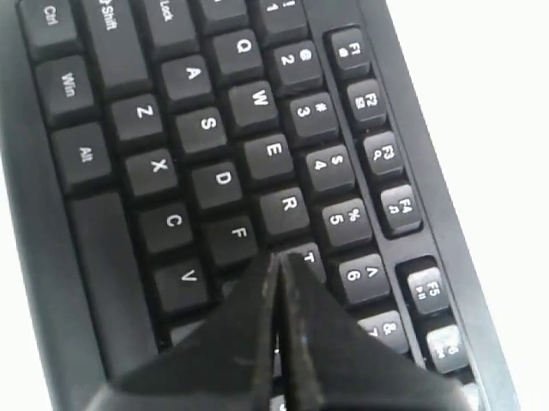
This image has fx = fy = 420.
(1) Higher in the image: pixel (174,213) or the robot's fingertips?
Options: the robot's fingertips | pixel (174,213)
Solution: pixel (174,213)
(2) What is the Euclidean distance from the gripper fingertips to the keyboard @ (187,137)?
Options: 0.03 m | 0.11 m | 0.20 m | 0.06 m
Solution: 0.06 m
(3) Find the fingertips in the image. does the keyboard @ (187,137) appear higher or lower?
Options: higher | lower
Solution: higher
